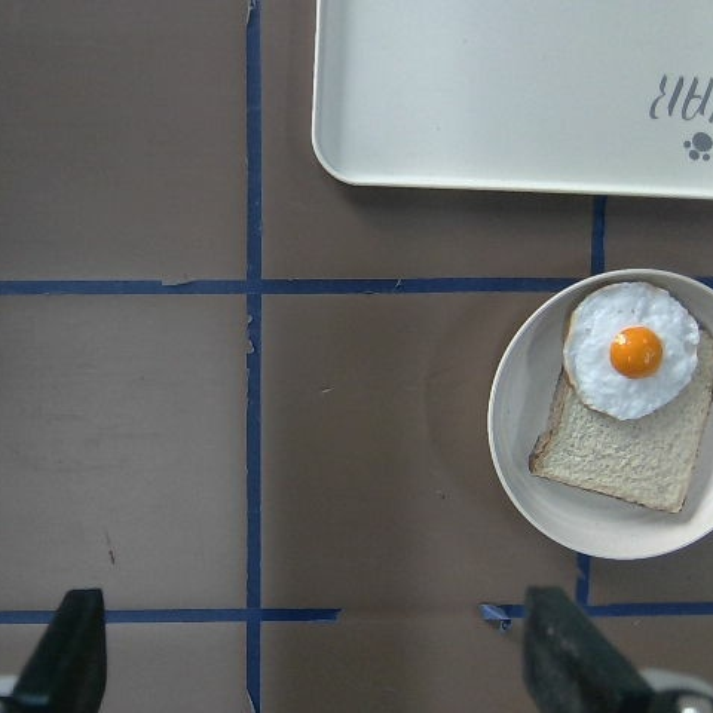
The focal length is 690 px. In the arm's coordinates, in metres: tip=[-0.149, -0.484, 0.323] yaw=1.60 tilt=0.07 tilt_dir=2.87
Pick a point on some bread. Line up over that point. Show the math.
Bread: at (639, 461)
Where the gripper would land: (267, 418)
Gap right in the image ≈ 0.255 m
Gap up in the image ≈ -0.033 m
Image right, in the arm's axes = (cos(yaw), sin(yaw)) = (cos(1.60), sin(1.60)) = (-0.029, 1.000)
Image up, in the arm's axes = (-sin(yaw), cos(yaw)) = (-1.000, -0.029)
Move = gap right * image right + gap up * image up = 0.255 * (-0.029, 1.000) + (-0.033) * (-1.000, -0.029) = (0.026, 0.256) m
Goal = tip + move = (-0.149, -0.484) + (0.026, 0.256) = (-0.123, -0.228) m
Length of the move = sqrt(0.026^2 + 0.256^2) = 0.257 m
Lined up before the move (within 0.02 m)? 0.257 >= 0.02, so no
